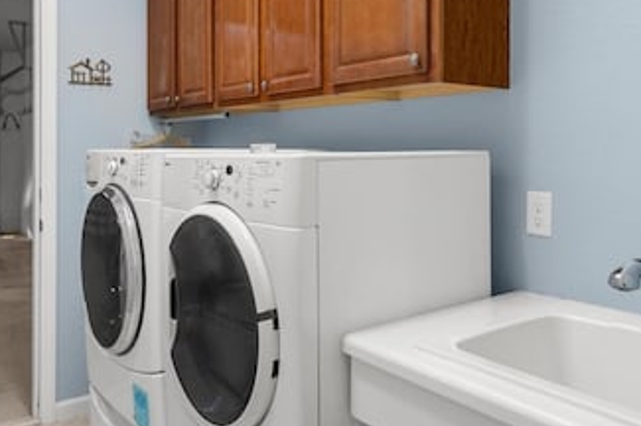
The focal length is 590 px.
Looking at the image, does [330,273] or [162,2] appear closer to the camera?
[330,273]

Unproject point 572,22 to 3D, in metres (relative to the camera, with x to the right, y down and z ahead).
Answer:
(0.68, -0.51, 1.51)

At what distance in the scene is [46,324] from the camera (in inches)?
112

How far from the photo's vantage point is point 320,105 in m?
2.36

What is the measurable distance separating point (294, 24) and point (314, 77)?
0.22 metres

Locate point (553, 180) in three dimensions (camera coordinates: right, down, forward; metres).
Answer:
(0.64, -0.10, 1.62)

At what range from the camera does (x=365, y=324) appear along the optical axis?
55.9 inches

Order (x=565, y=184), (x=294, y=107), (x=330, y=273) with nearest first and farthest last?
1. (x=330, y=273)
2. (x=565, y=184)
3. (x=294, y=107)

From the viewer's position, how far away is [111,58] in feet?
9.51

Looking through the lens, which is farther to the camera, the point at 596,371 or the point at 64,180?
the point at 64,180

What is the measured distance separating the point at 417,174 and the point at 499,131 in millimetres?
406

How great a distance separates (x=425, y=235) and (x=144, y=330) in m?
0.94

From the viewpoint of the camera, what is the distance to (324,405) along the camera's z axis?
137 cm

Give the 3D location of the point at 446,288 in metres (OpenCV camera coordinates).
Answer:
(0.34, 0.19, 1.59)

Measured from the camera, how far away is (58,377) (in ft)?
9.53

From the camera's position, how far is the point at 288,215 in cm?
131

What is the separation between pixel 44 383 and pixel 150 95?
145 centimetres

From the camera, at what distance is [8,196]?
895cm

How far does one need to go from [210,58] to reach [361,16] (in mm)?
976

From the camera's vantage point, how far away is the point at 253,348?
4.54 ft

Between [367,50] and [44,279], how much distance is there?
6.50ft

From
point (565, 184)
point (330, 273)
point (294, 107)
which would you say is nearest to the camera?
point (330, 273)

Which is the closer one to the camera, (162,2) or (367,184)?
(367,184)
